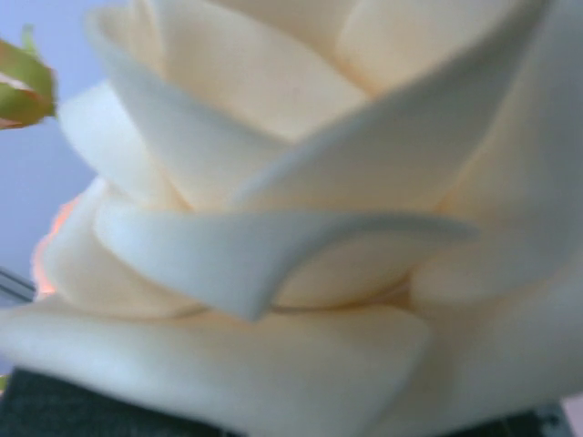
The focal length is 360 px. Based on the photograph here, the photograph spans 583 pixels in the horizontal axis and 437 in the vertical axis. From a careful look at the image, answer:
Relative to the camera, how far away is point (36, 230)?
24.23 inches

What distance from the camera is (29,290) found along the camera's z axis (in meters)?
0.649

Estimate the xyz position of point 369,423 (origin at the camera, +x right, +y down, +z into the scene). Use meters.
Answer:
(0.006, 0.016, 0.029)

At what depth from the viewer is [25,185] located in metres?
0.571

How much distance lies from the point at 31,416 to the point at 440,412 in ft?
0.112

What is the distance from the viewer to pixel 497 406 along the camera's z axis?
3.1 cm

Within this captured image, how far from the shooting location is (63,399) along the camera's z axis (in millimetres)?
30

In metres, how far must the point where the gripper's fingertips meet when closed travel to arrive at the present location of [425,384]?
0.120

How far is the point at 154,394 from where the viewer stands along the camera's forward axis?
30 mm

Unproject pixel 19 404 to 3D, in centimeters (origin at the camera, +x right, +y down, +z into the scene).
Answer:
(-2.3, 1.6, 3.0)

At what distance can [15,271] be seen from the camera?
644mm

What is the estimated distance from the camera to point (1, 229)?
0.602 metres

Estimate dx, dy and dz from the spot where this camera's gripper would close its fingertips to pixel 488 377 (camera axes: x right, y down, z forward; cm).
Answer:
(1.8, -0.5, -11.8)

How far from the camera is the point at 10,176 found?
1.843 ft

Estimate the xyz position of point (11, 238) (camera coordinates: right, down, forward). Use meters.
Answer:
(-0.496, 0.033, 0.612)

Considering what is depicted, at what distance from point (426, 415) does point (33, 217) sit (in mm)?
728
